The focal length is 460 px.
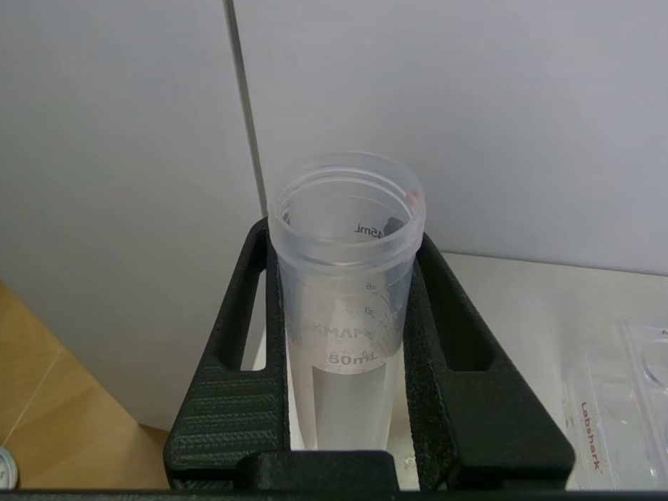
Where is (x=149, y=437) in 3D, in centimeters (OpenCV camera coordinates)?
(-43.9, 44.4, 105.6)

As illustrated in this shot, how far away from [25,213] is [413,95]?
1.472 ft

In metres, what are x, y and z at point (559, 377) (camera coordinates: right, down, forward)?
(0.141, 0.079, 0.299)

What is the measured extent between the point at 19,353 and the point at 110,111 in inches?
46.04

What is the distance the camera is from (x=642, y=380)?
29.7 centimetres

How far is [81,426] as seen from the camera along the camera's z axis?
1073 millimetres

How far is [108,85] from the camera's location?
0.32 meters

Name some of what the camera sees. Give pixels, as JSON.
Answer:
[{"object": "empty clear test tube", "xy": [345, 313]}]

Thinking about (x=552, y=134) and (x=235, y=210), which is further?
(x=235, y=210)

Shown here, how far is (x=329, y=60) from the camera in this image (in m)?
0.28

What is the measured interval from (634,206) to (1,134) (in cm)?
51.7

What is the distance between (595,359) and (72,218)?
1.628ft

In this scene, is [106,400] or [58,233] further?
[106,400]

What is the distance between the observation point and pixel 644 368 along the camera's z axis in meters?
0.30

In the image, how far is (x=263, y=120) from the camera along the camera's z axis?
321 millimetres

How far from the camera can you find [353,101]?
29.8cm

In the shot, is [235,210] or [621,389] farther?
[235,210]

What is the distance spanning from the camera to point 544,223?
353 millimetres
